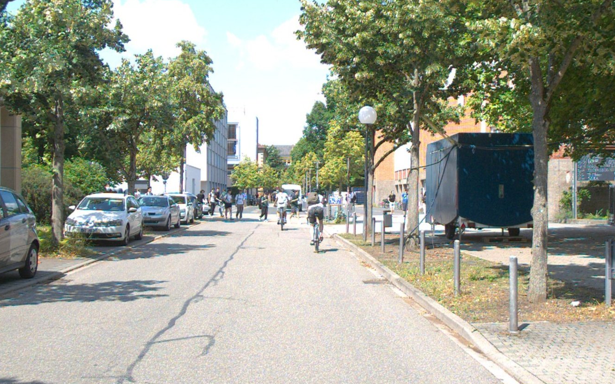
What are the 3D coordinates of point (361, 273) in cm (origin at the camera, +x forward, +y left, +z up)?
(1505, -109, -155)

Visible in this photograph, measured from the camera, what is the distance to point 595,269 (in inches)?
529

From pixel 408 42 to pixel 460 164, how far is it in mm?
5806

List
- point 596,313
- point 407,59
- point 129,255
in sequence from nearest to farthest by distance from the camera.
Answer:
point 596,313
point 407,59
point 129,255

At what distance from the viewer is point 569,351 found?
7.14m

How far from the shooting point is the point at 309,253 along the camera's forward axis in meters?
19.9

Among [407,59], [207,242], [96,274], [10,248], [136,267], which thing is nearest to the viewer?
[10,248]

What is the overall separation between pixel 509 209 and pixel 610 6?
12607 millimetres

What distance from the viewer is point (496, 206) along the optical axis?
69.7 ft

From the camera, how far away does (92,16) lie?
18303 mm

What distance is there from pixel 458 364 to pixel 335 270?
879cm

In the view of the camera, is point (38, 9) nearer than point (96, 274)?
No

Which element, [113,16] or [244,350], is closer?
[244,350]

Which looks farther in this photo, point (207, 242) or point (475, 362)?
point (207, 242)

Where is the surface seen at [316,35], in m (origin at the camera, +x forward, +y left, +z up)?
(18.54, -0.22, 3.70)

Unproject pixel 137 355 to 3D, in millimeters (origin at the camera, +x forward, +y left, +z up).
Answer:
(7042, 1599, -1463)

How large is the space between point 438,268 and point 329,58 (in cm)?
735

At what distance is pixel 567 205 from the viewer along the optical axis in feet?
125

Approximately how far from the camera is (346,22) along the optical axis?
18.3 meters

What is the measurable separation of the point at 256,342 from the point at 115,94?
64.8 feet

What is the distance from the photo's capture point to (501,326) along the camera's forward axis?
27.1ft

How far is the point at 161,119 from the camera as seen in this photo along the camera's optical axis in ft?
91.3

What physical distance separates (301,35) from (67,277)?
26.5ft
